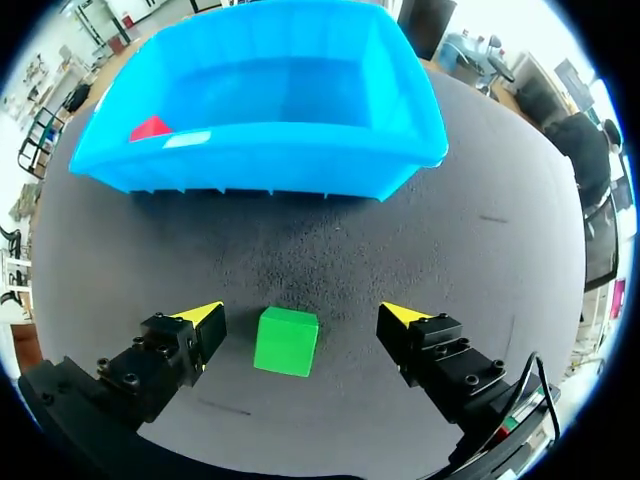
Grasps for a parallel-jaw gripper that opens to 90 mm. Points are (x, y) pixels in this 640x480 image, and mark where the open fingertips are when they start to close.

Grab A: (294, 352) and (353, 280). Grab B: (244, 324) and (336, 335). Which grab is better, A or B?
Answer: B

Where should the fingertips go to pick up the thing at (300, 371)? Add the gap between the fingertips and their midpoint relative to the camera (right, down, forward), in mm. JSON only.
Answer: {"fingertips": [[247, 327], [332, 341]], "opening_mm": 52, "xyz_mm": [-12, 60, 114]}

